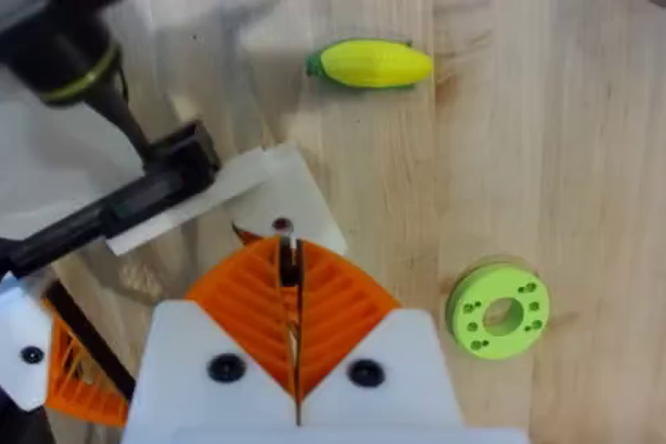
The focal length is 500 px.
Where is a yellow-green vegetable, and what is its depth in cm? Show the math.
Pixel: (360, 62)
Edges: (306, 63), (432, 63)
Size in pixels = 432 - 306 = 126 px
Physical size ≈ 9.0 cm
Distance from the camera = focal length × physical size / size in pixels = 500 × 9.0 / 126 = 35.7 cm
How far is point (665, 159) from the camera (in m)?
0.432
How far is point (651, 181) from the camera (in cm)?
43.7
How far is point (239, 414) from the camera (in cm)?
12.3
